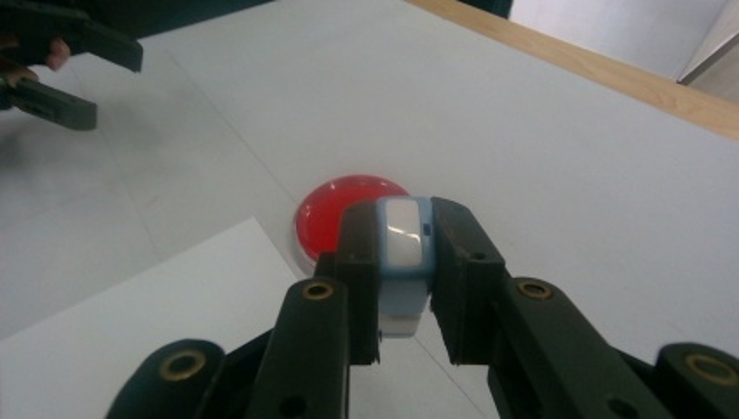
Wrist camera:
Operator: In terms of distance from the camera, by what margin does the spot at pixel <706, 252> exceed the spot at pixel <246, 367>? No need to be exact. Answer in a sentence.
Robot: Taking the spot at pixel <246, 367> as the reference, the spot at pixel <706, 252> is farther away by 0.16 m.
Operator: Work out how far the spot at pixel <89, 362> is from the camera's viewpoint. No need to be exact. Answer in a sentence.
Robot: From the lens, the spot at pixel <89, 362> is about 0.19 m away.
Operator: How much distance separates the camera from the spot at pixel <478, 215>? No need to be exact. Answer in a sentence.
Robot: From the viewpoint of this photo, the spot at pixel <478, 215> is 0.25 m away.
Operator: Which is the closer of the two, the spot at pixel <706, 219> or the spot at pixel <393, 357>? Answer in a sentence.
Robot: Of the spot at pixel <706, 219> and the spot at pixel <393, 357>, nearest the camera position is the spot at pixel <393, 357>.
